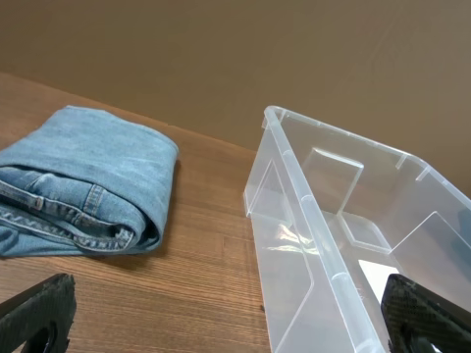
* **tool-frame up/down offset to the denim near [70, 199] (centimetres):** 7.0 down
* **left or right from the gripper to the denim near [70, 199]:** left
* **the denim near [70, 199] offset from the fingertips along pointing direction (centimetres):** 17.3
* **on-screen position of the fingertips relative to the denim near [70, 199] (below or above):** below
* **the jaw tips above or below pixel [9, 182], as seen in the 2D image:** below
